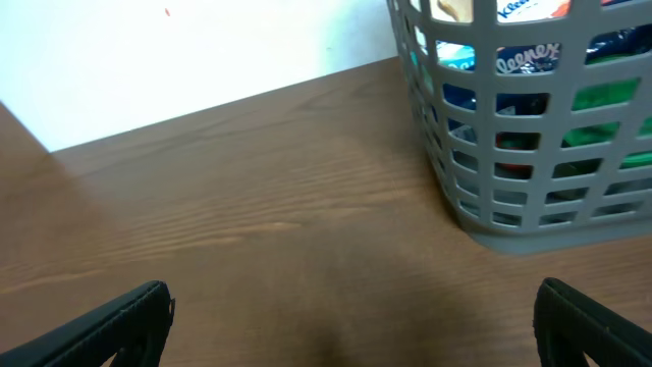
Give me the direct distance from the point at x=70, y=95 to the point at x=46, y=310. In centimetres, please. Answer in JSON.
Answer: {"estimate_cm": 42.2}
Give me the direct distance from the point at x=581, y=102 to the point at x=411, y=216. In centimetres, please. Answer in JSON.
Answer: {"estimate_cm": 17.1}
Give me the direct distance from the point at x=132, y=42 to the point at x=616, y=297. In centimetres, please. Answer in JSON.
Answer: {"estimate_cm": 67.5}
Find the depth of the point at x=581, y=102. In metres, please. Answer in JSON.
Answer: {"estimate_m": 0.152}
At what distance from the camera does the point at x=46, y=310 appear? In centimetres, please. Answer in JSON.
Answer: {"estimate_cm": 32.7}
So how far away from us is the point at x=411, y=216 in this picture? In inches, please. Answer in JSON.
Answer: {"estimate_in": 11.9}
